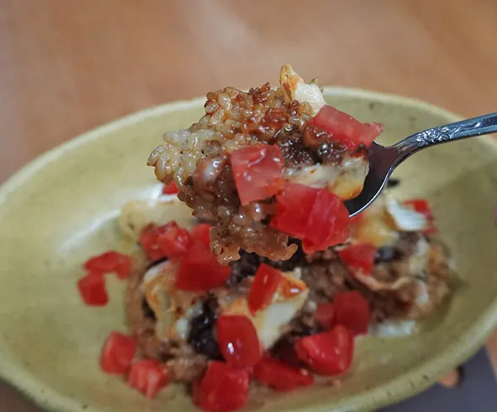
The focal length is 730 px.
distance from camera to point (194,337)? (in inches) around 11.1 in
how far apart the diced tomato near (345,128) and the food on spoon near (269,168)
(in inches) around 1.1 in
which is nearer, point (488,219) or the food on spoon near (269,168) the food on spoon near (269,168)
